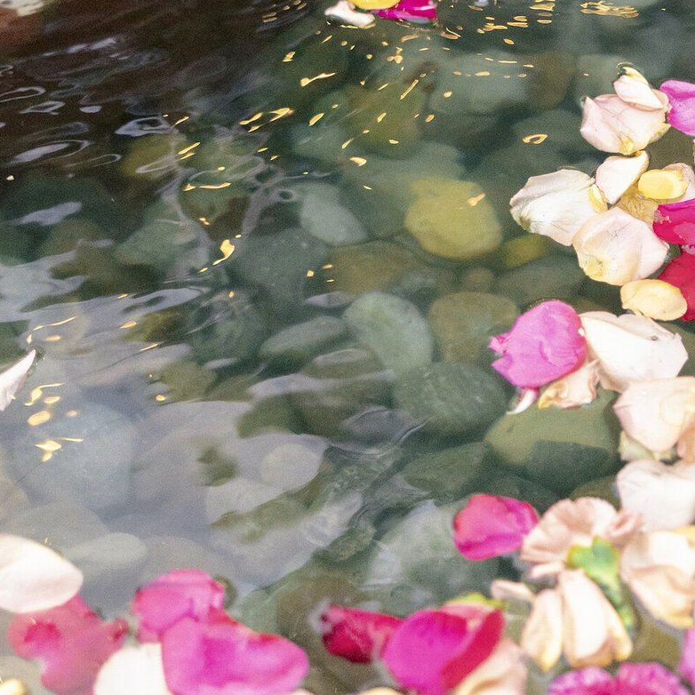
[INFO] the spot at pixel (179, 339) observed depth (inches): 41
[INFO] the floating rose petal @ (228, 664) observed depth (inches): 36
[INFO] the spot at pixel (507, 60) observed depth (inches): 46
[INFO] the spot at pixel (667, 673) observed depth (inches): 37
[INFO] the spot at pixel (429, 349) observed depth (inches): 41
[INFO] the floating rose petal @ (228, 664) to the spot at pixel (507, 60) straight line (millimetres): 356
